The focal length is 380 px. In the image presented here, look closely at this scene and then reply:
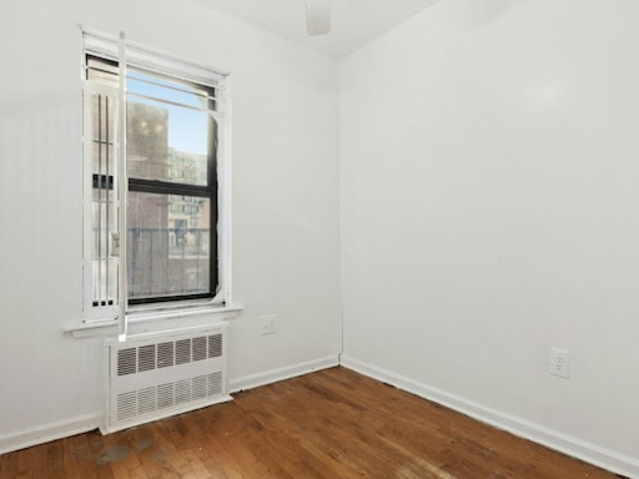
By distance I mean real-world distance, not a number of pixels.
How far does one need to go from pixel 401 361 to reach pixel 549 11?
231 cm

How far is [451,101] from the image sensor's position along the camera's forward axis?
2.45 meters

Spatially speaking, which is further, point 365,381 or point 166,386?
point 365,381

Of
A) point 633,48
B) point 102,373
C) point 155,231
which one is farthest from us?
point 155,231

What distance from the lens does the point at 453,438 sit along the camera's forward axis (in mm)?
2028

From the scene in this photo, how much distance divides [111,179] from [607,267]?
268 centimetres

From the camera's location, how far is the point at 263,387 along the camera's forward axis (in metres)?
2.77

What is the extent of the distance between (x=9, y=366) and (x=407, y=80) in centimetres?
293

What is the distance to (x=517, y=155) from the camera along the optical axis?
2119 millimetres

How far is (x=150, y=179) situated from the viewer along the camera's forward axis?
2.56 meters

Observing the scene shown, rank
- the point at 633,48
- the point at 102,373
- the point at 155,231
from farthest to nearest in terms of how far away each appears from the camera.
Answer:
the point at 155,231 > the point at 102,373 > the point at 633,48

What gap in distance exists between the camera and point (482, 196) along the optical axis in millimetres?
2281

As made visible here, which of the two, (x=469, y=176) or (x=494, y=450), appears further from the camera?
(x=469, y=176)

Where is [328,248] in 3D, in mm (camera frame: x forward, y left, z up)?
(3231, -84, -81)

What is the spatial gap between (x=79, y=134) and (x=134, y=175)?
418 mm

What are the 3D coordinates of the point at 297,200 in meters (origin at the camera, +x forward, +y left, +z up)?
(3.04, 0.17, 0.31)

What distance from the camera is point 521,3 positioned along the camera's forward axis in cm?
210

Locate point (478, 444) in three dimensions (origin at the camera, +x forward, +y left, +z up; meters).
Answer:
(1.96, -0.84, -1.08)

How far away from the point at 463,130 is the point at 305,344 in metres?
1.97

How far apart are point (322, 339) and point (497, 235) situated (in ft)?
5.42

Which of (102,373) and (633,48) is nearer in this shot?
(633,48)

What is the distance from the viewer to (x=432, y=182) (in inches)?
101

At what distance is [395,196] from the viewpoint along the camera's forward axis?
9.28ft
